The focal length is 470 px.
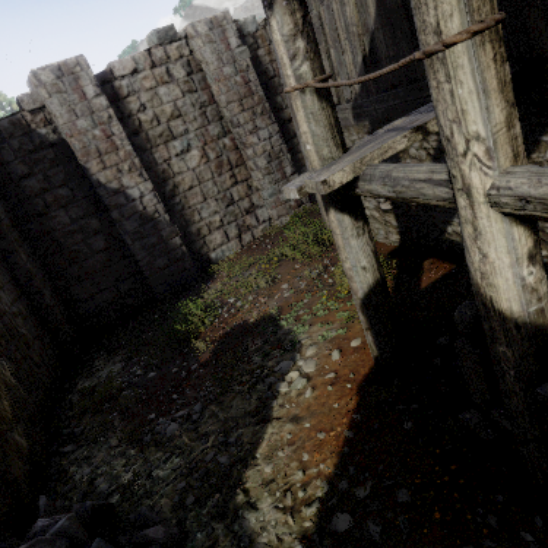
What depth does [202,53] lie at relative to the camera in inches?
485

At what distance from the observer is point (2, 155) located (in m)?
10.6

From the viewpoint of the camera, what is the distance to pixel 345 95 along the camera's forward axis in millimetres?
8023

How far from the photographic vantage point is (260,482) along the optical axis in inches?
203

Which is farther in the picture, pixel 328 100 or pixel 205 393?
pixel 205 393

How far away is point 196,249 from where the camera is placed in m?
13.4

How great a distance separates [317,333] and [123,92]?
27.8 feet

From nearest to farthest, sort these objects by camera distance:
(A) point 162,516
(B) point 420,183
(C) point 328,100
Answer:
(B) point 420,183, (C) point 328,100, (A) point 162,516

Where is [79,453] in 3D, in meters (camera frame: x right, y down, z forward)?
(-2.91, 2.67, 7.20)

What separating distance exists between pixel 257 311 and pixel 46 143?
676cm

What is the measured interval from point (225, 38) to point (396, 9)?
306 inches

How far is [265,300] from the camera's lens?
31.3 feet

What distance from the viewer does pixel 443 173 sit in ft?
10.4

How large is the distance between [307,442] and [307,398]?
2.59 feet

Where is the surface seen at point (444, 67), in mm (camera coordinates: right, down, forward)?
(969, -1171, 2578)

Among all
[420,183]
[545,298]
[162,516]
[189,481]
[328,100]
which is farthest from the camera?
[189,481]

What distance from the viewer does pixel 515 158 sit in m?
2.72

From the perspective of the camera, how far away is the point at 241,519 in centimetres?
483

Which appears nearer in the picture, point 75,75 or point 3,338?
point 3,338

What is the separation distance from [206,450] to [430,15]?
17.6 feet

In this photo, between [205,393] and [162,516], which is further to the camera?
[205,393]

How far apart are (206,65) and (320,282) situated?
737cm

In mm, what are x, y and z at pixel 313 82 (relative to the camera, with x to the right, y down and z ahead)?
(388, -1890, 4472)
